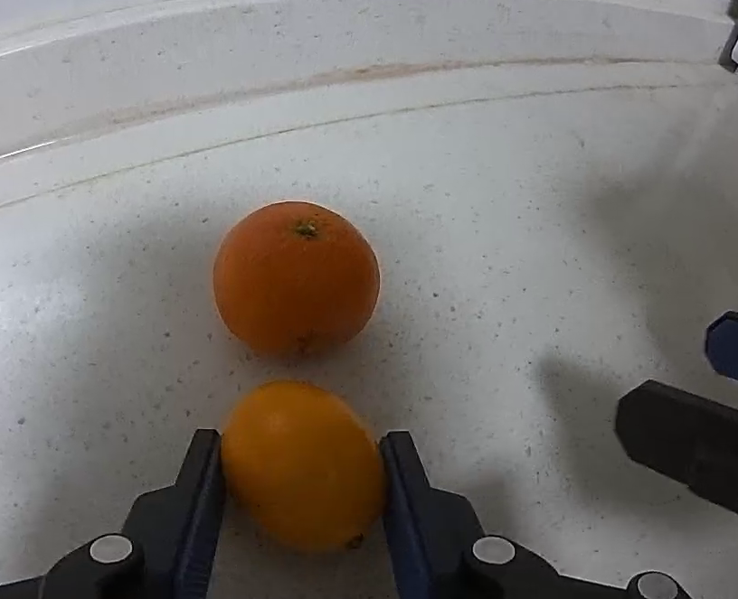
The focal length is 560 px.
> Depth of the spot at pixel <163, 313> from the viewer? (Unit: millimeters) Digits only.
147
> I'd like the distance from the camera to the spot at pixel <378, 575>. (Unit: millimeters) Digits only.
114
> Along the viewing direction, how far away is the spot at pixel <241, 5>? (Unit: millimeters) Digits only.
184
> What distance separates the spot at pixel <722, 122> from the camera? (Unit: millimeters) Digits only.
311
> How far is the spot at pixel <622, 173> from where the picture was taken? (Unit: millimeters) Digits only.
234
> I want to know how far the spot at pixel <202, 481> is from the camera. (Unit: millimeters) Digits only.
95
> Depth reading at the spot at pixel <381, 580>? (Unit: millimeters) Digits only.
113
